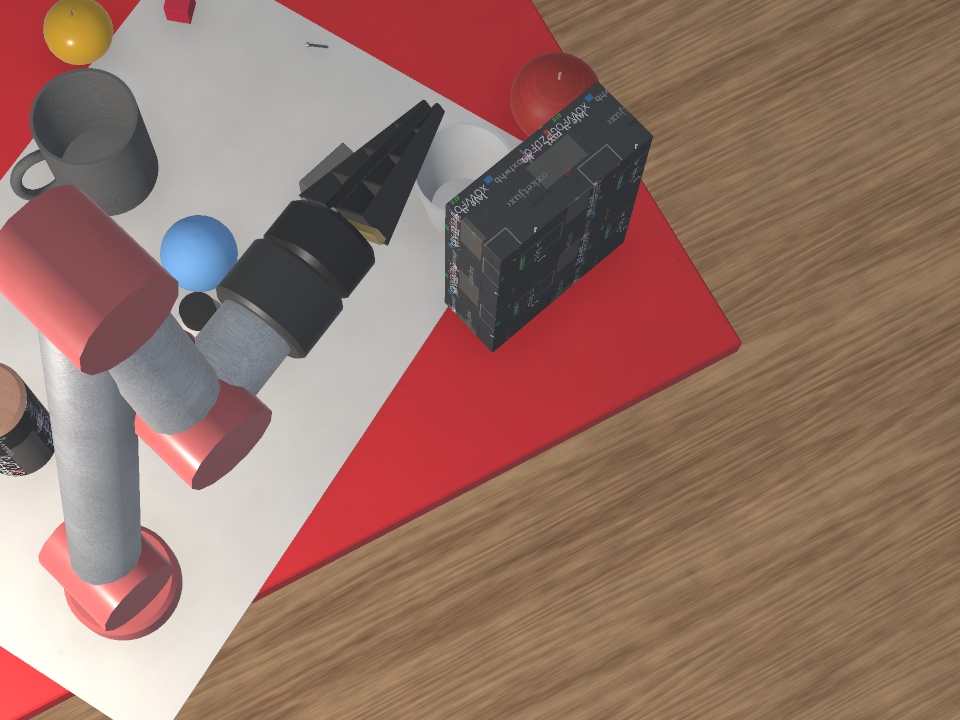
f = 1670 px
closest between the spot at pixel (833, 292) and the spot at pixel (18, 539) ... The spot at pixel (18, 539).
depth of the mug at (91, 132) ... 5.0 feet.
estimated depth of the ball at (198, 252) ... 4.6 feet.
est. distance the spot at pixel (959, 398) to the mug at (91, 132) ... 4.3 feet.
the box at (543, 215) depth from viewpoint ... 4.2 feet.
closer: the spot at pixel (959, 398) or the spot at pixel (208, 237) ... The spot at pixel (208, 237).
